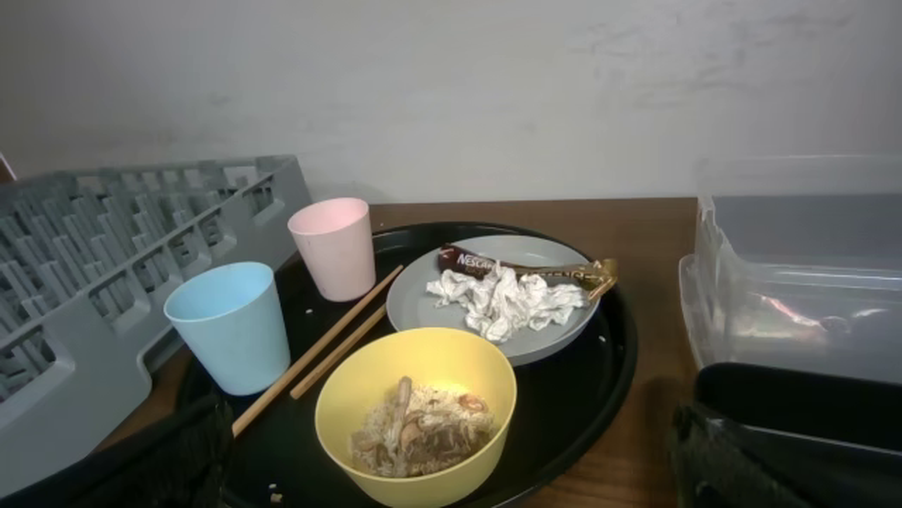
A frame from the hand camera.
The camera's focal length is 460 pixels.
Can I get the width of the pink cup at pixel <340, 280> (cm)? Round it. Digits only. 6
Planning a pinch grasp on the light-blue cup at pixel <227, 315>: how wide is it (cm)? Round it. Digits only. 7
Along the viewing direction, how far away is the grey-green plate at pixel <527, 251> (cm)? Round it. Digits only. 47
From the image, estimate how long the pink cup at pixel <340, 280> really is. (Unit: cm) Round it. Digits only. 10
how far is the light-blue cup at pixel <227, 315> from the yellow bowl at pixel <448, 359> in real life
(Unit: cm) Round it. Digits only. 15
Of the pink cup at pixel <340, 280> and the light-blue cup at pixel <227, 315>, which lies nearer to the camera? light-blue cup
